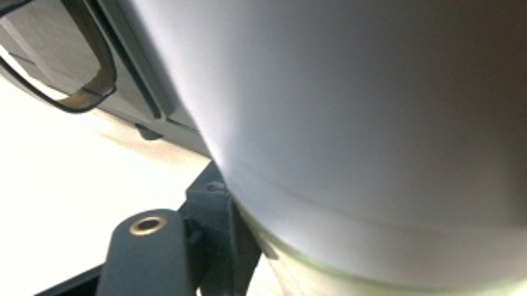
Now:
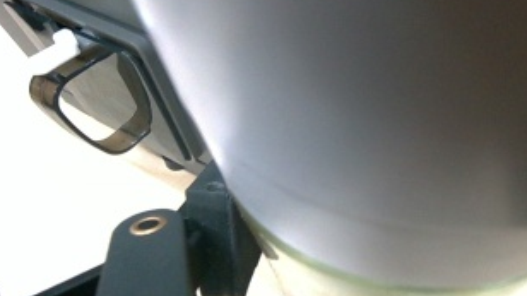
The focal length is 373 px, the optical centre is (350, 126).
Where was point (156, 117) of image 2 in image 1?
[120, 71]
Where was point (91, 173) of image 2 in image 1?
[59, 148]
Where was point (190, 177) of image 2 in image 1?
[168, 147]
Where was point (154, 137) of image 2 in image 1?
[119, 94]
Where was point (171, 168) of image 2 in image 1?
[147, 138]
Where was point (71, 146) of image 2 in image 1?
[37, 122]
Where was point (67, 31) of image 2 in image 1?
out of view
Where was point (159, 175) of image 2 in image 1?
[134, 146]
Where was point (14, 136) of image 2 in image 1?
out of view
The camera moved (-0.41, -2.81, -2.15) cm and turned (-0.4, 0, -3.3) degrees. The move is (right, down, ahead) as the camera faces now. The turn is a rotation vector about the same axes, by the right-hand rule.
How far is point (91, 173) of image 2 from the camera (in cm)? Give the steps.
In image 1: (59, 148)
Lens distortion: small
Corrected for the turn = (59, 148) rotated by (0.4, 0, 3.3) degrees = (58, 129)
Parallax in y = 129 - 173 = -44 px
Pixels from centre = 129 - 126 = 3 px
Depth = (focal length × move down - pixels from centre × move ahead) / parallax = (373 × (-2.81) - 3 × (-2.15)) / (-44) = (-1048.13 - (-6.45)) / (-44) = -1041.68 / (-44) = 23.7 cm
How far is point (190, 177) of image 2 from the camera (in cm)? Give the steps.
In image 1: (168, 147)
Lens distortion: small
Corrected for the turn = (168, 147) rotated by (0.4, 0, 3.3) degrees = (167, 134)
Parallax in y = 134 - 177 = -43 px
Pixels from centre = 134 - 126 = 8 px
Depth = (focal length × move down - pixels from centre × move ahead) / parallax = (373 × (-2.81) - 8 × (-2.15)) / (-43) = (-1048.13 - (-17.2)) / (-43) = -1030.93 / (-43) = 24.0 cm
